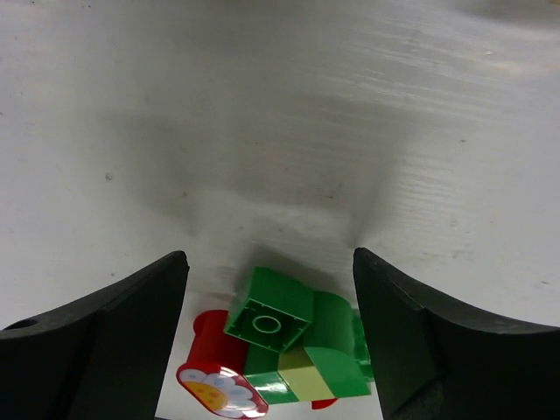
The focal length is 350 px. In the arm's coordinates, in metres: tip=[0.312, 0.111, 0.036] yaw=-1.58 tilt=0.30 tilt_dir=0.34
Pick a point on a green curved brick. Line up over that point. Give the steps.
Green curved brick: at (329, 340)
Where the gripper would land: (272, 242)
Error right in the image ≈ 0.027 m
Error up in the image ≈ -0.034 m
Image right, in the arm's axes = (cos(yaw), sin(yaw)) = (cos(-1.58), sin(-1.58)) = (-0.009, -1.000)
Image up, in the arm's axes = (-sin(yaw), cos(yaw)) = (1.000, -0.009)
Move = error right * image right + error up * image up = 0.027 * (-0.009, -1.000) + (-0.034) * (1.000, -0.009) = (-0.034, -0.027) m
Goal = tip + move = (0.312, 0.111) + (-0.034, -0.027) = (0.278, 0.084) m
Distance to move = sqrt((-0.034)^2 + (-0.027)^2) = 0.043 m
Lined up before the move (within 0.02 m)? 0.043 >= 0.02, so no
